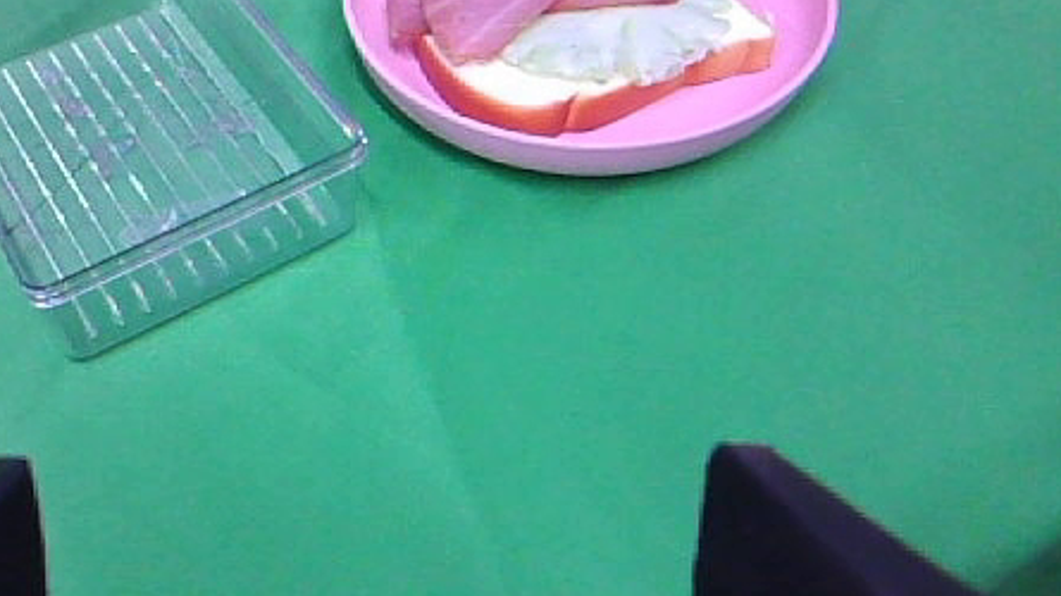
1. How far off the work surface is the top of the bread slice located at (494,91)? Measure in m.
About 0.023 meters.
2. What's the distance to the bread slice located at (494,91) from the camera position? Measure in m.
About 0.483 meters.
